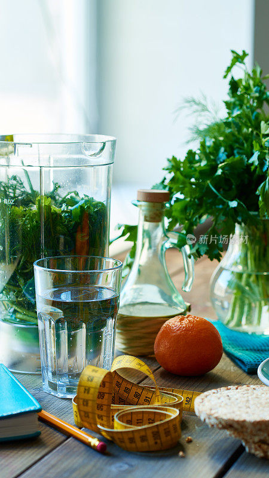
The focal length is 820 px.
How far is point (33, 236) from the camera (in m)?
0.807
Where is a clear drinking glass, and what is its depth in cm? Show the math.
Location: (75, 316)
Edges: (64, 397), (83, 256)
Apparent span = √((83 − 64)² + (397 − 256)²) = 142 px
Physical span ≈ 13.3 cm
Distance from the camera = focal length × physical span / apparent span = 820 × 13.3 / 142 = 76.8 cm
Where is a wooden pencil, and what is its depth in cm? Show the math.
Location: (72, 431)
Edges: (38, 413), (106, 449)
Apparent span = √((106 − 38)² + (449 − 413)²) = 77 px
Physical span ≈ 6.5 cm
Distance from the camera = focal length × physical span / apparent span = 820 × 6.5 / 77 = 69.2 cm
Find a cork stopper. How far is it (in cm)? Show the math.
Location: (153, 195)
Edges: (137, 195), (169, 196)
Apparent span = √((169 − 137)² + (196 − 195)²) = 32 px
Physical span ≈ 3.3 cm
Distance from the camera = focal length × physical span / apparent span = 820 × 3.3 / 32 = 84.6 cm
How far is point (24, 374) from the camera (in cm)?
81.9
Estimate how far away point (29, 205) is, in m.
0.807
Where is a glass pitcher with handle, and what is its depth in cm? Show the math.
Location: (150, 279)
Edges: (141, 354), (162, 190)
Apparent span = √((162 − 141)² + (354 − 190)²) = 165 px
Physical span ≈ 17.8 cm
Distance from the camera = focal length × physical span / apparent span = 820 × 17.8 / 165 = 88.5 cm
